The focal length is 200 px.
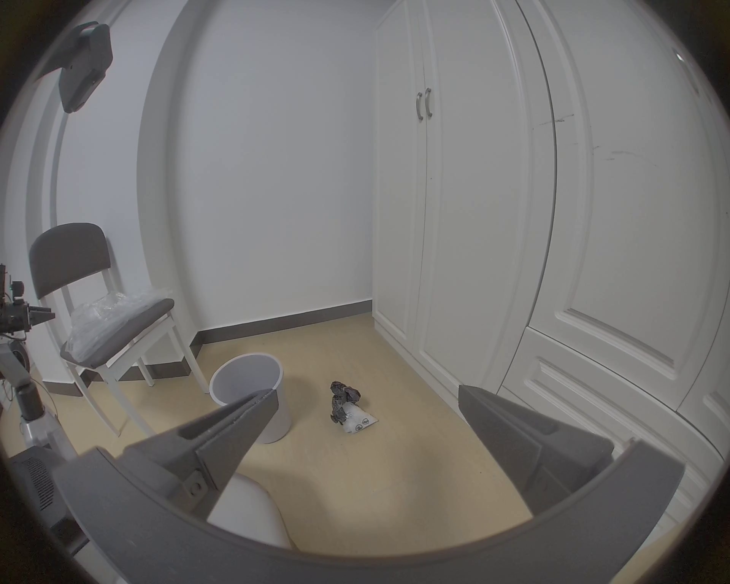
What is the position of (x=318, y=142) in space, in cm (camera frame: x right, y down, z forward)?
(-25.5, -81.5, 88.9)

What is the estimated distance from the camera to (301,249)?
1.07 m

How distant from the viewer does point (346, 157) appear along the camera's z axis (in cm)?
97.9

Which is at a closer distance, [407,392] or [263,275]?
[407,392]

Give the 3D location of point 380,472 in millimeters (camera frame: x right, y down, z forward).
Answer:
(45, 524, 451)

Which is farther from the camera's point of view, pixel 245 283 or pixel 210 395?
pixel 245 283

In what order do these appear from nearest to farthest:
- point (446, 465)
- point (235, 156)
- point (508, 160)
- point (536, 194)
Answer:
1. point (536, 194)
2. point (508, 160)
3. point (446, 465)
4. point (235, 156)

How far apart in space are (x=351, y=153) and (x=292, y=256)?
0.68 metres

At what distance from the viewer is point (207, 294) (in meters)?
0.91

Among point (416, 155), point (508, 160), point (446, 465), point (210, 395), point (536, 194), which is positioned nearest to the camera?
point (536, 194)

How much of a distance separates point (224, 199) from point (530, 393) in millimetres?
1390

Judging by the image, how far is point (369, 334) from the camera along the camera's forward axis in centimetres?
115.0

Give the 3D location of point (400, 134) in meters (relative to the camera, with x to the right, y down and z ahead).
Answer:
(0.138, -0.616, 0.631)

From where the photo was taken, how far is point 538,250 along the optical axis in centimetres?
32.0

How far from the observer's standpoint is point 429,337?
0.71 metres

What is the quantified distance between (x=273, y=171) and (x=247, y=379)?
3.176ft

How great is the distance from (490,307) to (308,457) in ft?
2.26

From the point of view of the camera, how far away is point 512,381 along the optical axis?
40.0cm

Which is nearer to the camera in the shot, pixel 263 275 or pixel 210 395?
pixel 210 395

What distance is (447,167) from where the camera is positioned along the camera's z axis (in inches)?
19.39

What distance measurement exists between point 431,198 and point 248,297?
1.04 meters

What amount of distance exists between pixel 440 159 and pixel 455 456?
0.92 m

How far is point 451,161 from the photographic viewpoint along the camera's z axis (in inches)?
18.57
